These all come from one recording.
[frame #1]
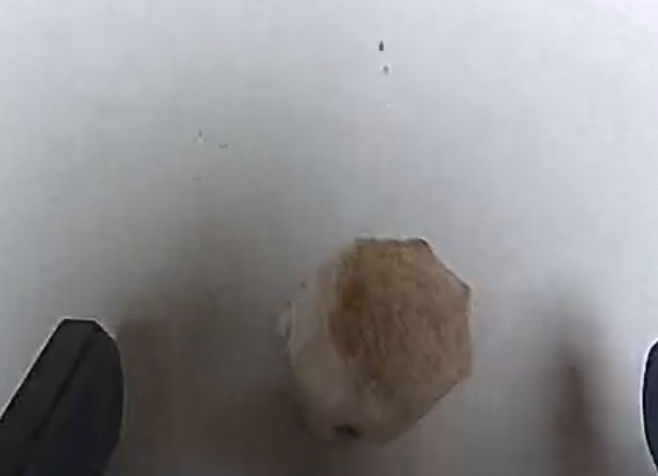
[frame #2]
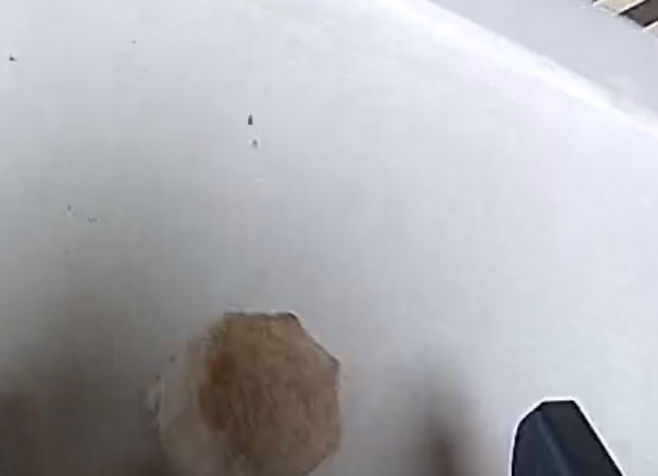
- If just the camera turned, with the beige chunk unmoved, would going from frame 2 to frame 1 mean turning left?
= yes
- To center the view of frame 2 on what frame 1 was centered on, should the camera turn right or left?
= left
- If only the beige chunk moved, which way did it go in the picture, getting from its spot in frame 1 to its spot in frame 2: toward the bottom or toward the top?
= toward the bottom
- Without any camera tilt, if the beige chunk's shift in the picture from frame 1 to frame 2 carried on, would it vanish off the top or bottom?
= bottom
